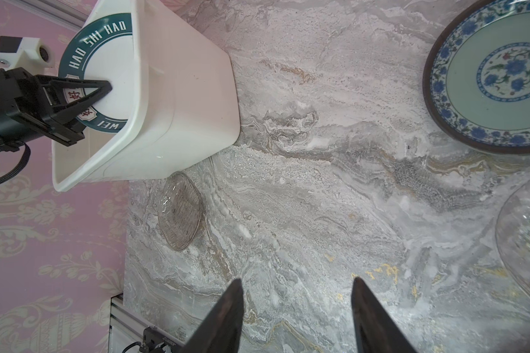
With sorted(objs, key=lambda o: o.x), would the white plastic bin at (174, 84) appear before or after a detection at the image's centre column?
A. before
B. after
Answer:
A.
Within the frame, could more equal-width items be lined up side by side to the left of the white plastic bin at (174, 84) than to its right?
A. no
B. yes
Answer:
A.
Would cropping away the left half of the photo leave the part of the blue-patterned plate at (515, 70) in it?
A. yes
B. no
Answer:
A.
